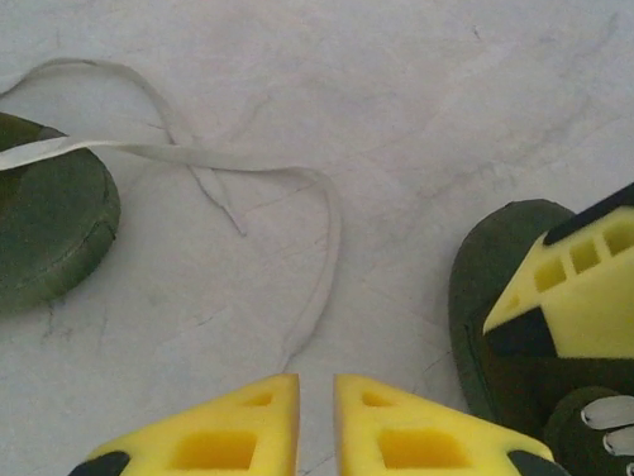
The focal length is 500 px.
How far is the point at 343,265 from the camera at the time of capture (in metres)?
0.258

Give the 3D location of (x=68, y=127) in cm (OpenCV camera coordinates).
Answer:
(-13.6, -6.1, 26.8)

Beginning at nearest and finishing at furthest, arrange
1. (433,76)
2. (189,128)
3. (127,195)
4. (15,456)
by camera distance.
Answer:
(15,456) → (127,195) → (189,128) → (433,76)

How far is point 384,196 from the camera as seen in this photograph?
0.276 meters

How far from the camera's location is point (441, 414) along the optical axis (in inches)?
2.96

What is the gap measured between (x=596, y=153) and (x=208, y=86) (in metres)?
0.245

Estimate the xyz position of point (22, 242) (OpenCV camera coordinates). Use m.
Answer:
(-0.120, 0.002, 0.200)

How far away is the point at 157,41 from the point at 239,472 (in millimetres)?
296

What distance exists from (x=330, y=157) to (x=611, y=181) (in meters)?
0.175

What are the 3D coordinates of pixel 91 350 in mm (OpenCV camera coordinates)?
(-101, 50, 224)

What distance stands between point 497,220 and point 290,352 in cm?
11.7

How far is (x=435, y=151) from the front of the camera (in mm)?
294

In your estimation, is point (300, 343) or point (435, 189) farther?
point (435, 189)

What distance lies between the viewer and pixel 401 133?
29.6 centimetres

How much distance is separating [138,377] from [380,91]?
0.212 m

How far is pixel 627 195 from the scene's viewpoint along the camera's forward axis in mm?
148

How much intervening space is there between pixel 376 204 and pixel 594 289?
14.3 centimetres

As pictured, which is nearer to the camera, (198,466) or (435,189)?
(198,466)

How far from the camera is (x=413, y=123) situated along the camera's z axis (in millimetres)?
300

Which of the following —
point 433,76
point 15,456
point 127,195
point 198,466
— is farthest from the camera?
point 433,76

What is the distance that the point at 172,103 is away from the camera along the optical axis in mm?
282

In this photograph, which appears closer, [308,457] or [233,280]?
[308,457]

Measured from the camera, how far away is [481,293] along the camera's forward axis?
0.224 m
